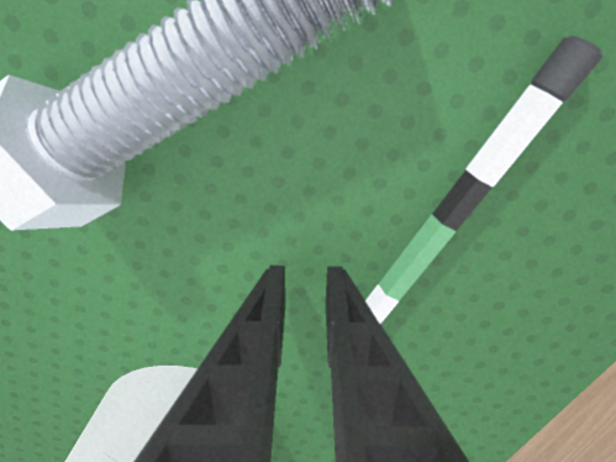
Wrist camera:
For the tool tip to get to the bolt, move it 0.025 metres left, 0.064 metres up and 0.016 metres back.
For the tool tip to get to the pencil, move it 0.046 metres right, 0.041 metres up and 0.004 metres back.
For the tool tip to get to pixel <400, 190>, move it 0.027 metres right, 0.030 metres up and 0.006 metres forward.
